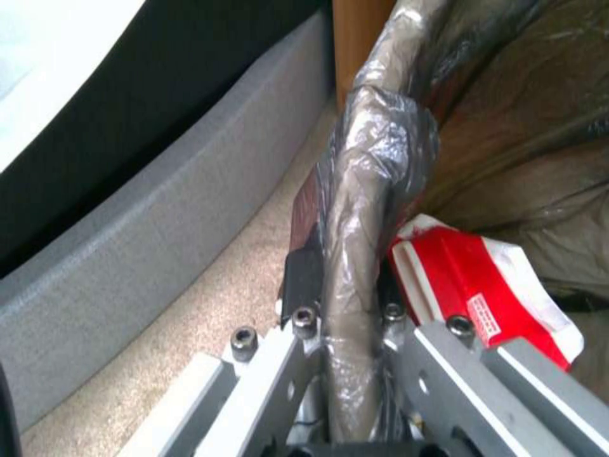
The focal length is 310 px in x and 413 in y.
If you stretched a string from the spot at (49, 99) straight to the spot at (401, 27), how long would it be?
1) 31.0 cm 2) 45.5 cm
1
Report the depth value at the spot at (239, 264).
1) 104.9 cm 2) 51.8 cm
2
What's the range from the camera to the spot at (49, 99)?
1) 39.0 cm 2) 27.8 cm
2
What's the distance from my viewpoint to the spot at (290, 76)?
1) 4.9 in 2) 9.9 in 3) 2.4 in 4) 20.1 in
4
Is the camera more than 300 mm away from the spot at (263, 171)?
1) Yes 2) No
1
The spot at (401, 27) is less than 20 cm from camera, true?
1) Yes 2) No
1
